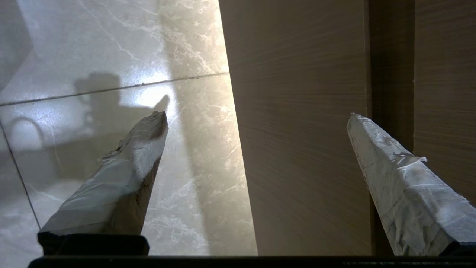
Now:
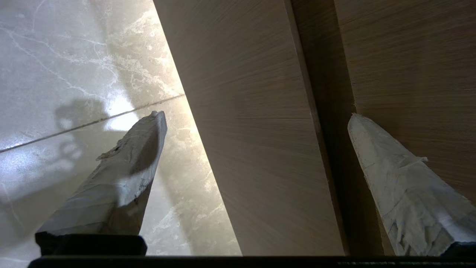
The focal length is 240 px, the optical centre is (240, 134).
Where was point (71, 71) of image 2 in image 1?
[123, 35]
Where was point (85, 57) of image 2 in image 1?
[137, 24]
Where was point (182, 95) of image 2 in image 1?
[218, 74]
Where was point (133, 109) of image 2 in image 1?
[171, 79]
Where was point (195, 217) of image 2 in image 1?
[211, 192]
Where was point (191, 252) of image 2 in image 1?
[202, 224]
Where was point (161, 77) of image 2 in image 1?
[202, 53]
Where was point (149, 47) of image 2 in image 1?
[196, 23]
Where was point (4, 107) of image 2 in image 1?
[62, 58]
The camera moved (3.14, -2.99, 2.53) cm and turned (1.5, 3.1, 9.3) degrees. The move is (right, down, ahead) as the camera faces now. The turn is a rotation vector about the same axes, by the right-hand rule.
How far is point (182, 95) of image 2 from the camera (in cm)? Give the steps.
In image 1: (218, 74)
Lens distortion: small
With the camera's turn undone = (218, 74) rotated by (-1.5, -3.1, -9.3) degrees = (196, 86)
Parallax in x = 196 - 182 = 14 px
Pixels from centre = 196 - 240 = -44 px
Depth = (focal length * move right - pixels from centre * move ahead) / parallax = (240 * 3.14 - (-44) * 2.53) / 14 = (753.6 - (-111.32)) / 14 = 864.92 / 14 = 61.8 cm
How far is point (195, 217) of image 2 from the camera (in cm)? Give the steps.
In image 1: (211, 192)
Lens distortion: small
With the camera's turn undone = (211, 192) rotated by (-1.5, -3.1, -9.3) degrees = (208, 204)
Parallax in x = 208 - 195 = 13 px
Pixels from centre = 208 - 240 = -32 px
Depth = (focal length * move right - pixels from centre * move ahead) / parallax = (240 * 3.14 - (-32) * 2.53) / 13 = (753.6 - (-80.96)) / 13 = 834.56 / 13 = 64.2 cm
